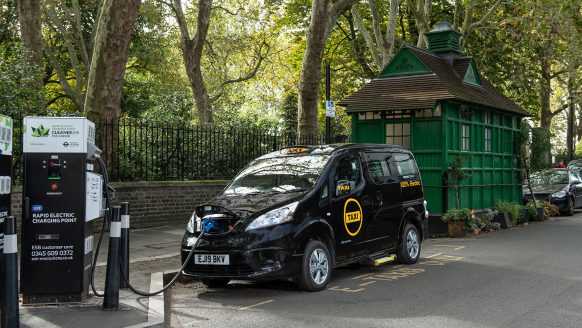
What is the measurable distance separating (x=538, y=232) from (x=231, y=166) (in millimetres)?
8645

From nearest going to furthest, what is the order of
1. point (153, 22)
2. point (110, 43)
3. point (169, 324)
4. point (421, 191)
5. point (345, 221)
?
1. point (169, 324)
2. point (345, 221)
3. point (421, 191)
4. point (110, 43)
5. point (153, 22)

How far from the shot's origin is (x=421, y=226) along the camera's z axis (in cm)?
1014

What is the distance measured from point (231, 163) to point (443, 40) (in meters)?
7.62

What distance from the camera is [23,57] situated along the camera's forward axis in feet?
53.8

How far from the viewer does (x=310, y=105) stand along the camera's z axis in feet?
55.8

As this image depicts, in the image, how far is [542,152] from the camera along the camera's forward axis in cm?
1905

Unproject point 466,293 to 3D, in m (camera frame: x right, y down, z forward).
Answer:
(2.27, 1.67, 7.37)

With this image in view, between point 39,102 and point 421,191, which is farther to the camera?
point 39,102

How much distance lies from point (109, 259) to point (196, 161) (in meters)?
9.47

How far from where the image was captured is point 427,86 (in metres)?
15.0

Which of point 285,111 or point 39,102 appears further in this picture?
point 285,111

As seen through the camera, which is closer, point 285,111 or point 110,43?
point 110,43

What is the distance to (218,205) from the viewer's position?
301 inches

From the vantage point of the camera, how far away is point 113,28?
42.3 feet

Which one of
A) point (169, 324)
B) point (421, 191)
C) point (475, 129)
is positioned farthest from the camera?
point (475, 129)

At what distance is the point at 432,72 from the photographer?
15.5 metres

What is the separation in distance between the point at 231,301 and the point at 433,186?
8976mm

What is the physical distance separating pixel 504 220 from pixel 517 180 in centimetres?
305

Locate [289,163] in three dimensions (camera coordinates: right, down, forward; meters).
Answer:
(-0.02, -0.01, 8.62)

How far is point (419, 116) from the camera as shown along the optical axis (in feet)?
49.4

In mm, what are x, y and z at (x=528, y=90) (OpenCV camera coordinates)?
(10602, -3258, 25469)

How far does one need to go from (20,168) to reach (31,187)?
6072mm
